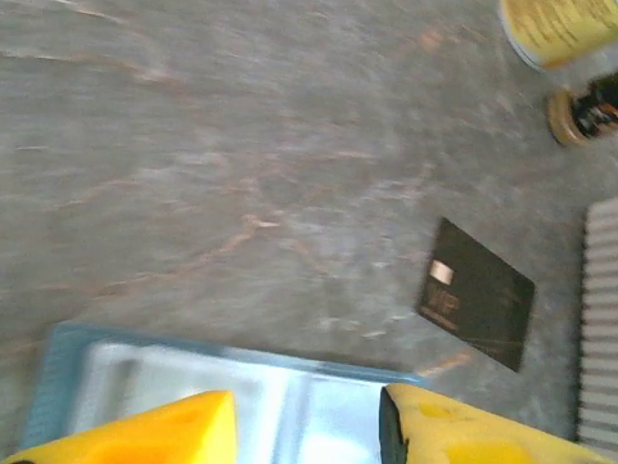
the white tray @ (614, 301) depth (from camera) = 29.7 cm
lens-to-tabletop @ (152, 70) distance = 18.5 cm
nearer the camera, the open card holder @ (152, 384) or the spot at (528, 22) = The open card holder @ (152, 384)
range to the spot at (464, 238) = 26.7 cm
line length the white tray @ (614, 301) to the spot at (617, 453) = 8.3 cm
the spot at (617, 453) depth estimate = 27.1 cm
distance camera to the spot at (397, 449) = 7.6 cm
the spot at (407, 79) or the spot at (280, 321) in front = The spot at (280, 321)
